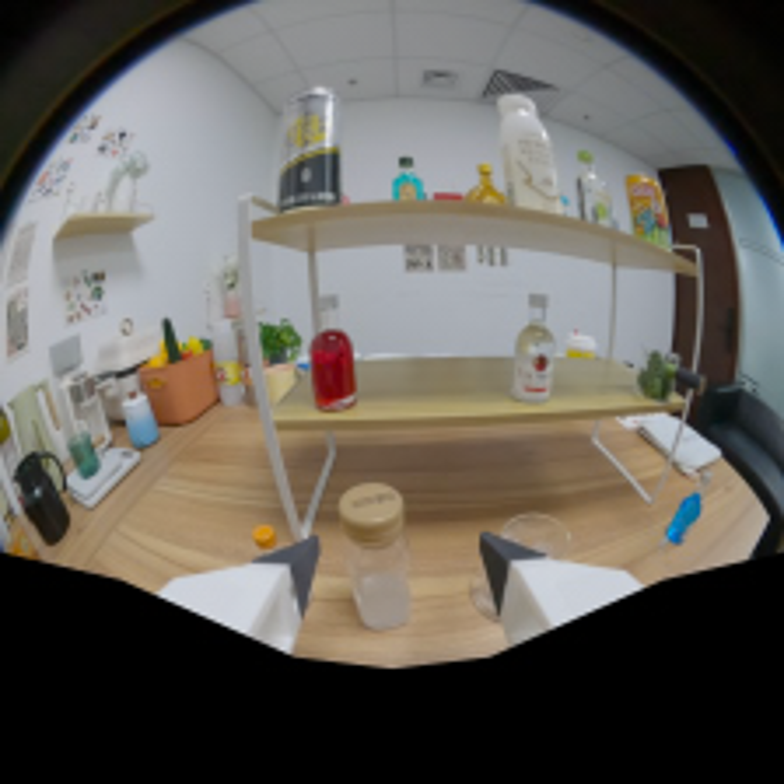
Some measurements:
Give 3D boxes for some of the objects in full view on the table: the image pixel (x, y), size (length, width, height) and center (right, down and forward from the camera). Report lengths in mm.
- glass jar with lid: [372, 519]; [40, 34, 147]; [-8, 135, 192] mm

